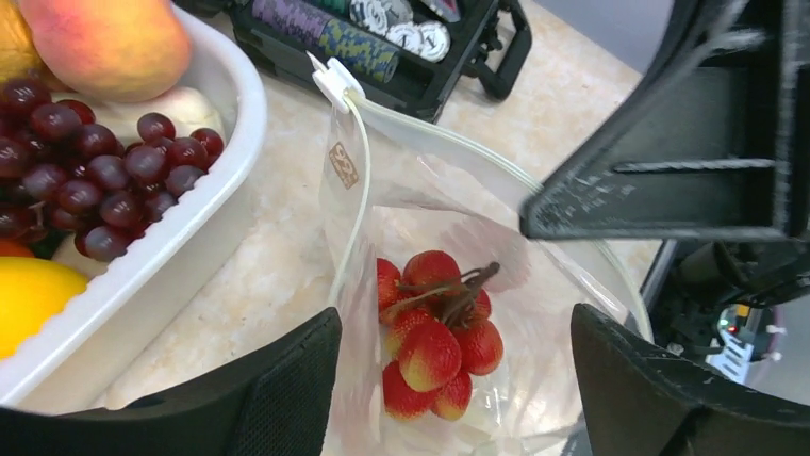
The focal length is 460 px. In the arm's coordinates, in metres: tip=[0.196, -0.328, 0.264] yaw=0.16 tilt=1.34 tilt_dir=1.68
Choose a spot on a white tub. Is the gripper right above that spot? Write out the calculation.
White tub: at (70, 343)
Where the gripper would land: (406, 389)
Error right in the image: about -0.157 m
Error up in the image: about 0.006 m
Image right, in the arm's axes = (cos(yaw), sin(yaw)) = (cos(0.16), sin(0.16)) = (0.987, 0.159)
Image up, in the arm's axes = (-sin(yaw), cos(yaw)) = (-0.159, 0.987)
Move = error right * image right + error up * image up = -0.157 * (0.987, 0.159) + 0.006 * (-0.159, 0.987) = (-0.156, -0.019) m
Target = tip + move = (0.196, -0.328) + (-0.156, -0.019) = (0.040, -0.347) m
Length of the move = sqrt((-0.156)^2 + (-0.019)^2) = 0.157 m
Lined up (within 0.02 m)? 0.157 >= 0.02, so no
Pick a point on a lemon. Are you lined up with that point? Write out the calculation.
Lemon: at (38, 285)
Where the gripper would land: (406, 389)
Error right in the image: about -0.188 m
Error up in the image: about 0.037 m
Image right, in the arm's axes = (cos(yaw), sin(yaw)) = (cos(0.16), sin(0.16)) = (0.987, 0.159)
Image up, in the arm's axes = (-sin(yaw), cos(yaw)) = (-0.159, 0.987)
Move = error right * image right + error up * image up = -0.188 * (0.987, 0.159) + 0.037 * (-0.159, 0.987) = (-0.191, 0.007) m
Target = tip + move = (0.196, -0.328) + (-0.191, 0.007) = (0.005, -0.321) m
Length of the move = sqrt((-0.191)^2 + 0.007^2) = 0.191 m
Lined up (within 0.02 m)? 0.191 >= 0.02, so no
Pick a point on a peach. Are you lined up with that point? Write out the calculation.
Peach: at (114, 45)
Where the gripper would land: (406, 389)
Error right in the image: about -0.177 m
Error up in the image: about 0.163 m
Image right, in the arm's axes = (cos(yaw), sin(yaw)) = (cos(0.16), sin(0.16)) = (0.987, 0.159)
Image up, in the arm's axes = (-sin(yaw), cos(yaw)) = (-0.159, 0.987)
Move = error right * image right + error up * image up = -0.177 * (0.987, 0.159) + 0.163 * (-0.159, 0.987) = (-0.201, 0.133) m
Target = tip + move = (0.196, -0.328) + (-0.201, 0.133) = (-0.005, -0.195) m
Length of the move = sqrt((-0.201)^2 + 0.133^2) = 0.241 m
Lined up (within 0.02 m)? 0.241 >= 0.02, so no
